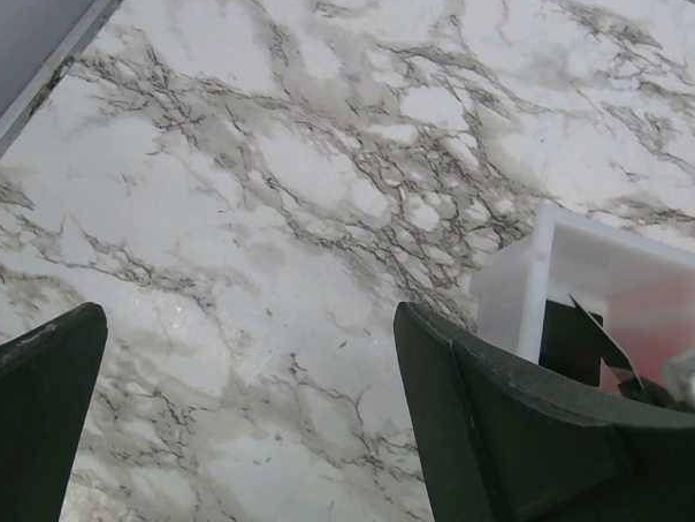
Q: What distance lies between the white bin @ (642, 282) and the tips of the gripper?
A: I'd put it at 31.5cm.
